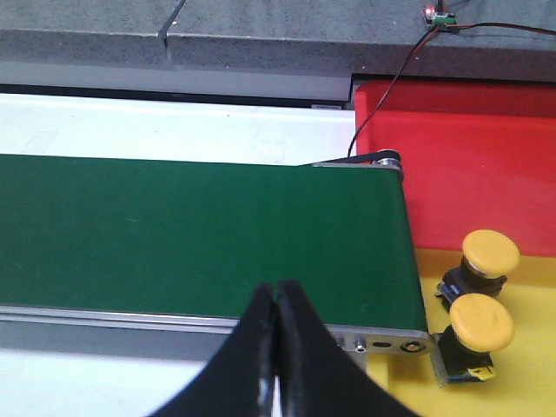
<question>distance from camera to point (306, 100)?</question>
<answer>around 0.552 metres</answer>
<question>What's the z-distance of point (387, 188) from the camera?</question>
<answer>around 0.355 metres</answer>
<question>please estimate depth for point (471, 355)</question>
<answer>around 0.279 metres</answer>
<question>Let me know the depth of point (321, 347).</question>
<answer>around 0.080 metres</answer>
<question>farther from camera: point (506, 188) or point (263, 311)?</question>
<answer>point (506, 188)</answer>
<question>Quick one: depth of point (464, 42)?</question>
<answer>around 0.466 metres</answer>
